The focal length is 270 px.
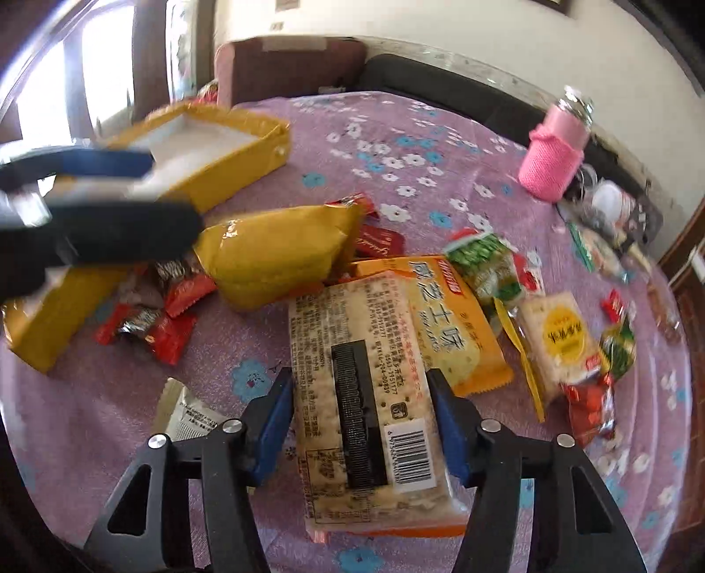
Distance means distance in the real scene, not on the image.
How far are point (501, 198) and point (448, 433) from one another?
0.283 m

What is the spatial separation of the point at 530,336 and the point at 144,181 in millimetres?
365

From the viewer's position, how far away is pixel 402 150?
0.939ft

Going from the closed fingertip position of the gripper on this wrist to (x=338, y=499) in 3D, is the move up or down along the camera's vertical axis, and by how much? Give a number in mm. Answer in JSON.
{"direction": "down", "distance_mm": 37}

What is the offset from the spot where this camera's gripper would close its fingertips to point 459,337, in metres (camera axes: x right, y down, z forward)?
(0.051, -0.019, 0.004)

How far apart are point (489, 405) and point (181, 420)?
15.9 centimetres

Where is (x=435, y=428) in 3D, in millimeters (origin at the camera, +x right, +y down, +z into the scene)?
(29, 47, 92)

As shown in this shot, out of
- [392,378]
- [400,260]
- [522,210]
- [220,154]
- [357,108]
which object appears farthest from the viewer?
[357,108]

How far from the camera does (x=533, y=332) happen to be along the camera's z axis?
141mm

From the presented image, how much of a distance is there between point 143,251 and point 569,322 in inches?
9.06

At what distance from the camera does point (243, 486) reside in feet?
0.183

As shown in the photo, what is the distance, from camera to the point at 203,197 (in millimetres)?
185

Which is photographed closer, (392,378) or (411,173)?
(392,378)

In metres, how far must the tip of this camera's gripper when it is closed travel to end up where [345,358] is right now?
0.023

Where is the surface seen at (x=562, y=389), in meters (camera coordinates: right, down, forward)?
(0.118, 0.050, 0.121)

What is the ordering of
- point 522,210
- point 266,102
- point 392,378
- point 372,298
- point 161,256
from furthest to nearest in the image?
point 266,102 → point 522,210 → point 372,298 → point 392,378 → point 161,256

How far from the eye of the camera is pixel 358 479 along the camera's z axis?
8.6 centimetres

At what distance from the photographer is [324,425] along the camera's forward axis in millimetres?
100

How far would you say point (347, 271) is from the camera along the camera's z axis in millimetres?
145

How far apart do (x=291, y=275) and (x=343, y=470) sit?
0.284 feet

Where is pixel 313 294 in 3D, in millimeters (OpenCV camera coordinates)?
(-23, -4, 133)

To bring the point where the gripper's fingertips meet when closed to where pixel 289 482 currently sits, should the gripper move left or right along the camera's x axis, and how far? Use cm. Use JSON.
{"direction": "left", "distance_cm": 3.2}

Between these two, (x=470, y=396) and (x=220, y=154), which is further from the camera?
(x=220, y=154)

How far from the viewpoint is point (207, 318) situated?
0.138 meters

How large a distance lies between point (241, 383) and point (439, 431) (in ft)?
0.306

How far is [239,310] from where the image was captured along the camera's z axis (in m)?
0.140

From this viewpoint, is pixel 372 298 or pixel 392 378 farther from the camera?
pixel 372 298
